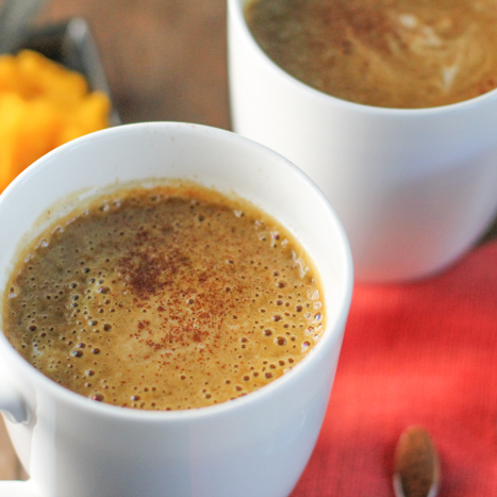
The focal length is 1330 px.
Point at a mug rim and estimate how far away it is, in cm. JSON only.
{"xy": [121, 412], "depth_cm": 28.3}
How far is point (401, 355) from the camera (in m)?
0.406
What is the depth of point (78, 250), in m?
0.349
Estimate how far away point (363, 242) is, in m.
0.398
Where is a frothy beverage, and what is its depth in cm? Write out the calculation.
Position in the image: (165, 300)
Opposite edges: (2, 307), (321, 297)
Apparent span = sqrt((321 - 2)^2 + (307 - 297)^2) = 319 px
Real span ≈ 8.1 cm
Depth = focal length * real span / apparent span = 1330 * 8.1 / 319 = 33.8 cm
